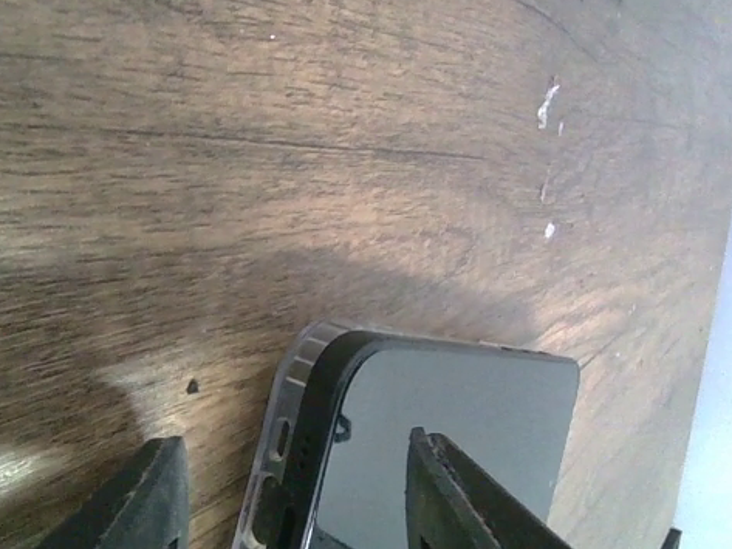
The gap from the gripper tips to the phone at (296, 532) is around 2 centimetres.
